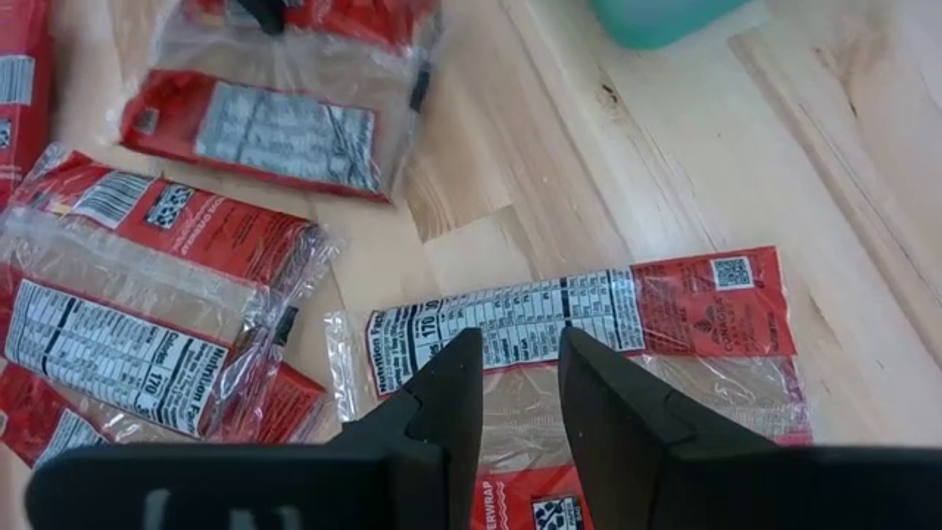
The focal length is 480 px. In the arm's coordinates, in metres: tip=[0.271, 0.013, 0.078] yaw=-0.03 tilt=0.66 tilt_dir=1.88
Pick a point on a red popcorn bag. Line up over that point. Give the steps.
Red popcorn bag: pixel (158, 271)
Spot straight below the gripper: (559, 371)
Gap right in the picture: about -0.158 m
Gap up in the picture: about 0.040 m
Picture right, in the arm's axes = (cos(yaw), sin(yaw)) = (cos(-0.03), sin(-0.03)) = (1.000, -0.030)
Picture up, in the arm's axes = (-sin(yaw), cos(yaw)) = (0.030, 1.000)
Move = gap right * picture right + gap up * picture up = -0.158 * (1.000, -0.030) + 0.040 * (0.030, 1.000) = (-0.157, 0.045) m
Goal = tip + move = (0.271, 0.013) + (-0.157, 0.045) = (0.114, 0.058) m
Length of the move = sqrt((-0.157)^2 + 0.045^2) = 0.163 m
Lined up to begin with (within 0.02 m)? 0.163 >= 0.02, so no
